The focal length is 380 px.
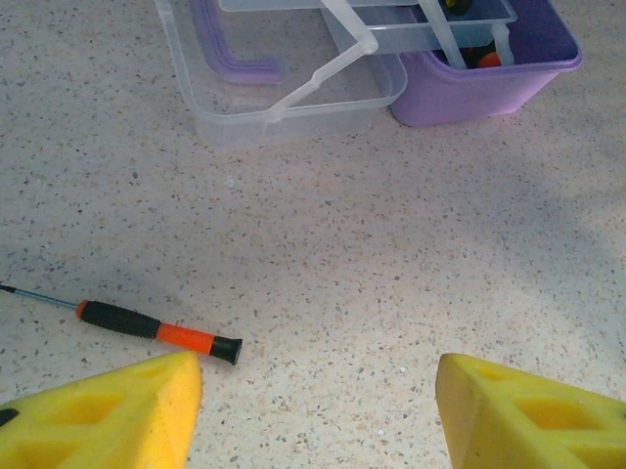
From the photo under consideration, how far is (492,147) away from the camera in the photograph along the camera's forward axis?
1.137 ft

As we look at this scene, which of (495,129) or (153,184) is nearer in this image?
(153,184)

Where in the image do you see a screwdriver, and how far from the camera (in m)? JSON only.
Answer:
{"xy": [157, 330], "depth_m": 0.217}

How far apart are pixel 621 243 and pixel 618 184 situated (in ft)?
0.22

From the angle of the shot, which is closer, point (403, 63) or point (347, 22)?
point (347, 22)

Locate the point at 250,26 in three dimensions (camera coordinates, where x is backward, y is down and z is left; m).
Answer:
(-0.330, -0.181, 0.054)

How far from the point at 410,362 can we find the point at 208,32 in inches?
11.96

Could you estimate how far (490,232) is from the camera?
31.0cm

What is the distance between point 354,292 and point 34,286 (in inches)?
7.72

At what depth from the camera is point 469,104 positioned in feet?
1.03

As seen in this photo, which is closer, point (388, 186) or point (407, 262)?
point (407, 262)

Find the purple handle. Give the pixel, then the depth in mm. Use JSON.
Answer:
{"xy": [223, 66], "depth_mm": 305}

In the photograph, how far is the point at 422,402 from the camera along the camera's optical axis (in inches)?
9.71

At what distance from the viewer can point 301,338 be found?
244 mm

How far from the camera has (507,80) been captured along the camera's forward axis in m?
0.29

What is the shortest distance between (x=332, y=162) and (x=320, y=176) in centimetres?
1.7

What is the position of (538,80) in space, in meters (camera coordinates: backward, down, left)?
(-0.312, -0.127, -0.187)

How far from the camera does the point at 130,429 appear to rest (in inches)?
2.39

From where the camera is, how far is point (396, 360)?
253mm
